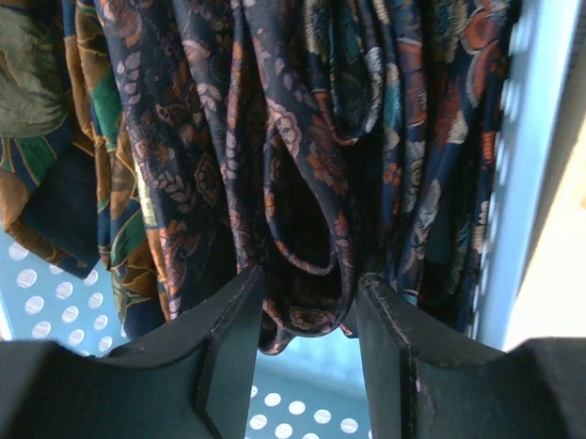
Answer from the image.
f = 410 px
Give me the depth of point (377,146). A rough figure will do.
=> 135 millimeters.
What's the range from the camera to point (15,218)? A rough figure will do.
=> 182 millimeters.
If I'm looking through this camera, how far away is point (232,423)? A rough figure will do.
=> 92 millimeters.
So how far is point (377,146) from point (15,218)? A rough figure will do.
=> 158 millimeters.
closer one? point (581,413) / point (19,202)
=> Point (581,413).
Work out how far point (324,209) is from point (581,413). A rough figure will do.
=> 102 millimeters.
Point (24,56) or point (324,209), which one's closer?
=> Point (324,209).
